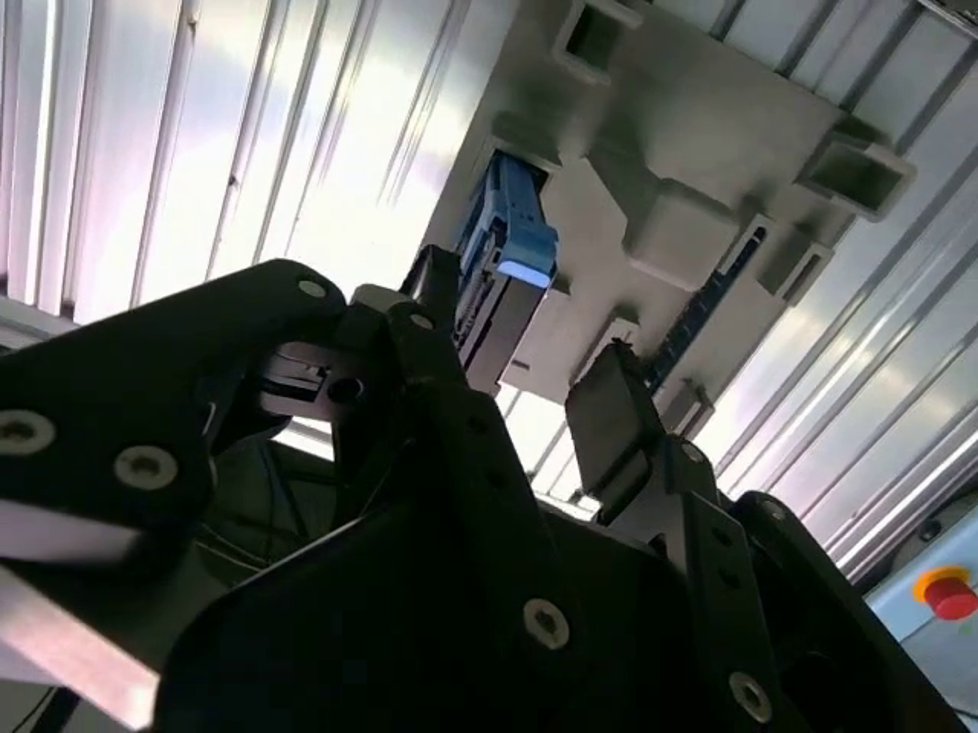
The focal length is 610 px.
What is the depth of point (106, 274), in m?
0.364
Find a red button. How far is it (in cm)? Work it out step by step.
Pixel: (952, 602)
Endpoints: (951, 578), (951, 619)
Apparent span = 619 - 578 = 41 px
Real span ≈ 2.7 cm
Depth = focal length × real span / apparent span = 610 × 2.7 / 41 = 40.2 cm
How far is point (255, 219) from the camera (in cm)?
34.6
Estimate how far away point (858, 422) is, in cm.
40.7
